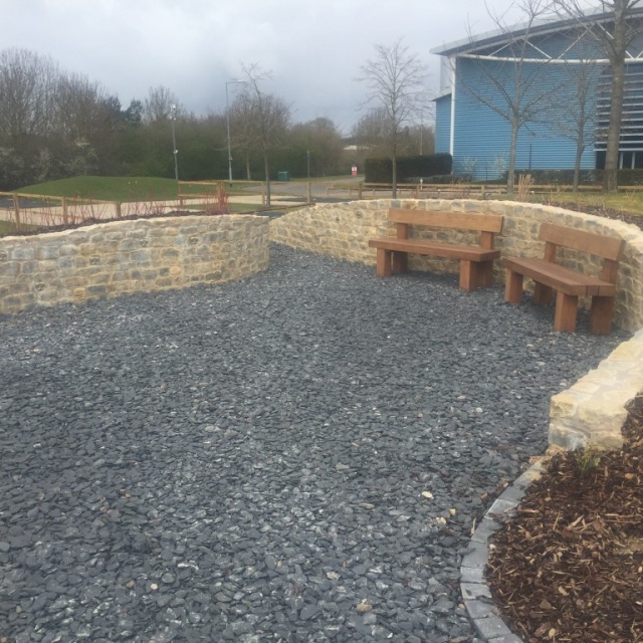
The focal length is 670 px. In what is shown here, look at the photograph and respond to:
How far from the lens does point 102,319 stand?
734 cm

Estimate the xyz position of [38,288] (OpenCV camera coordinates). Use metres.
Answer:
(-3.28, -0.38, 7.73)

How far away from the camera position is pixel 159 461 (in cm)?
400

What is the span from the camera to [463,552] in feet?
10.1

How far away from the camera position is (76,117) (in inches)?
1517

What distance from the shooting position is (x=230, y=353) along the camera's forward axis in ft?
19.9

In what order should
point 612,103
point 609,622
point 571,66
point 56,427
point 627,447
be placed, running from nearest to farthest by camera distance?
point 609,622 < point 627,447 < point 56,427 < point 612,103 < point 571,66

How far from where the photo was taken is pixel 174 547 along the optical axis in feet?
10.4

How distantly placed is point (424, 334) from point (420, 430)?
2.31 metres

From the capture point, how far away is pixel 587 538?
2898mm

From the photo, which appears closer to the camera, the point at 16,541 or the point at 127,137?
the point at 16,541

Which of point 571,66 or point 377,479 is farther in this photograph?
point 571,66

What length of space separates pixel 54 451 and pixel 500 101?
30.2m

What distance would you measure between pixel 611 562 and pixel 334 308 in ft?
16.8

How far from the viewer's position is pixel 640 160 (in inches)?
1120

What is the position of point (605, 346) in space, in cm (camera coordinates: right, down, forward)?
(260, 23, 611)

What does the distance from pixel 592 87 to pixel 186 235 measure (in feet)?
72.5

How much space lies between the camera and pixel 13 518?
3.37m

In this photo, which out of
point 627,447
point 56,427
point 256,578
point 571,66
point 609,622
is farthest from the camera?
point 571,66

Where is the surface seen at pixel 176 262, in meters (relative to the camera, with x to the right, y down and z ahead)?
(-1.92, -0.78, 8.81)

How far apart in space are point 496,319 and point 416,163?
92.7 ft

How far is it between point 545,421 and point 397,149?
87.3ft

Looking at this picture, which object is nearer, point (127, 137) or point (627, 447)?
point (627, 447)
